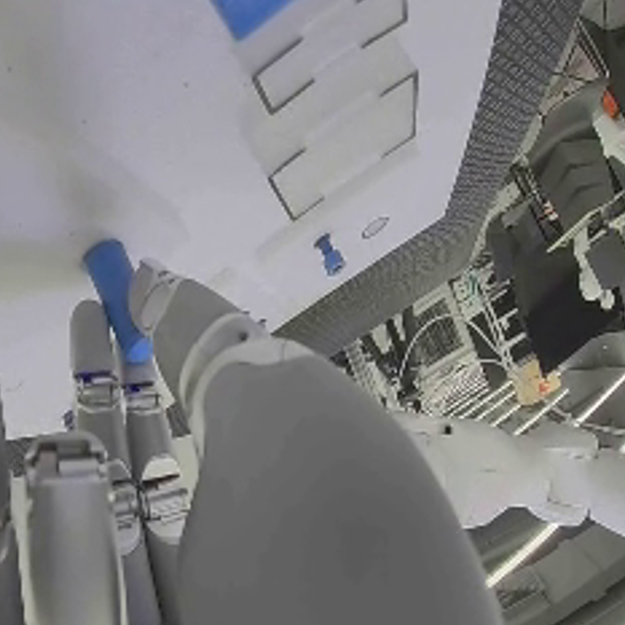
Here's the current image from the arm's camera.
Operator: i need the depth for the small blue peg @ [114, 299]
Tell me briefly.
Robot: Close to 11.9 cm.
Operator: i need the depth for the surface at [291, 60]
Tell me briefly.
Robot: Close to 11.2 cm.
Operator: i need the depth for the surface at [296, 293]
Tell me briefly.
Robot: Close to 30.5 cm.
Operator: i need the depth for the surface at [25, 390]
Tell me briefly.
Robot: Close to 17.3 cm.
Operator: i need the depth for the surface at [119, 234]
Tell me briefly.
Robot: Close to 13.4 cm.
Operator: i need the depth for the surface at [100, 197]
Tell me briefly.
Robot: Close to 11.4 cm.
